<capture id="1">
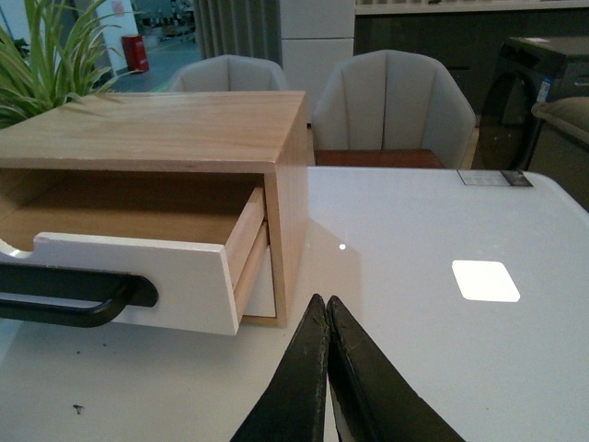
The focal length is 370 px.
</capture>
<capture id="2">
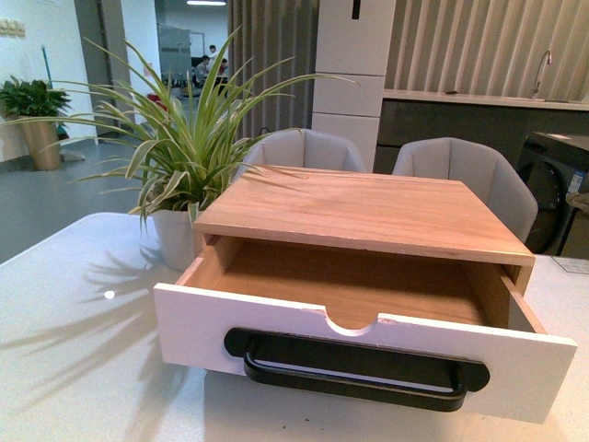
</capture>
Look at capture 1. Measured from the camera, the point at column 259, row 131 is 0.390 meters away.
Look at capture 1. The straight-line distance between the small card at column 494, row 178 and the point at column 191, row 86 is 0.881 meters.
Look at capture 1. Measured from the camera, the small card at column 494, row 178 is 0.793 meters away.
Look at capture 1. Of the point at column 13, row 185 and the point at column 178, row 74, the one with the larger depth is the point at column 178, row 74.
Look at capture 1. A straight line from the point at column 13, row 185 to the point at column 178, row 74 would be 0.793 meters long.
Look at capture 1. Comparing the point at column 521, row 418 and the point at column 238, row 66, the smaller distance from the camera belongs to the point at column 521, row 418.
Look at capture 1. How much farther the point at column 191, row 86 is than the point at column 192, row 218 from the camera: 0.715 meters.
